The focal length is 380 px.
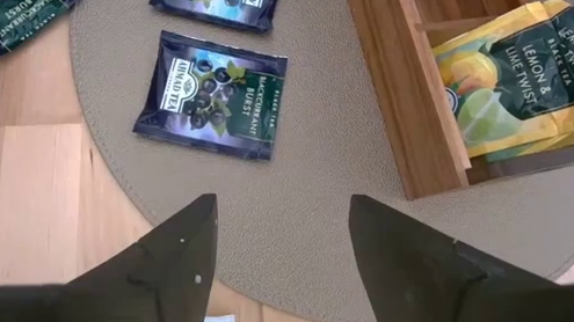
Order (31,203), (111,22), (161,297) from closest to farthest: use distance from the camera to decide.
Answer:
(161,297)
(31,203)
(111,22)

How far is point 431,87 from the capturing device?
18.7 cm

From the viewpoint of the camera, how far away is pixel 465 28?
0.658 feet

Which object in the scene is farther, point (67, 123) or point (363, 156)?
point (363, 156)

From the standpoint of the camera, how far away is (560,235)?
0.24m

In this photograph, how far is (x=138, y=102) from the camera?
20.4 centimetres

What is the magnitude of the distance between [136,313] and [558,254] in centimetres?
26.4

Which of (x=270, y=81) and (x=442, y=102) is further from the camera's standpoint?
(x=270, y=81)

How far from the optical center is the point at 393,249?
3.32 inches

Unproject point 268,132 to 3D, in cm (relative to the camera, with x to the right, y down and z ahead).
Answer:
(-1.1, -1.6, 21.3)

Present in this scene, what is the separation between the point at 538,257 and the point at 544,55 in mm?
120

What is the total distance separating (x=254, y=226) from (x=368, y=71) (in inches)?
4.71

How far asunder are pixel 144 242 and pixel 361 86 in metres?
0.19

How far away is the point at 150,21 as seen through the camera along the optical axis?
0.22m

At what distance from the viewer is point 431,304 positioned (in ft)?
0.24

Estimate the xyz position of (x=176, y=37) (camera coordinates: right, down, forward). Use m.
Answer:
(-0.065, -0.072, 0.213)

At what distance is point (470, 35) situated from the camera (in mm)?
202

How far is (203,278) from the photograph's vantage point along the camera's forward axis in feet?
0.28

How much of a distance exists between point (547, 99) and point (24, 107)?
0.26m

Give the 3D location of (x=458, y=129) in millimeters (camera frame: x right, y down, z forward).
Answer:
(87, -16, 198)

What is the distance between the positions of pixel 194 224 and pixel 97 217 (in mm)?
133

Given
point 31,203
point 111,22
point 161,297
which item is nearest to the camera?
point 161,297

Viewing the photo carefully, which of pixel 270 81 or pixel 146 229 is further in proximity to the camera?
pixel 270 81
